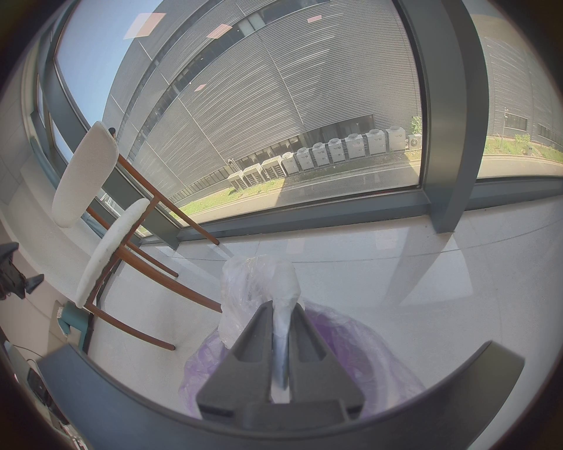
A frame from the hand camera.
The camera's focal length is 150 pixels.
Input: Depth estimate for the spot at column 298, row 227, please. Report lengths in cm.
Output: 57.8 cm or so.
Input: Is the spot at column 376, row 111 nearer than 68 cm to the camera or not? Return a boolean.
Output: true
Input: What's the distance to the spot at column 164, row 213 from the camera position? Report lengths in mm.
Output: Somewhere near 923 mm.
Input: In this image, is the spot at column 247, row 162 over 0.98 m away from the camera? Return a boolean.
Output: false
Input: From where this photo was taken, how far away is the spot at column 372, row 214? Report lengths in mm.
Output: The depth is 442 mm.
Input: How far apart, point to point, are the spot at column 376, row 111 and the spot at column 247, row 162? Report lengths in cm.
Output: ~44.3 cm
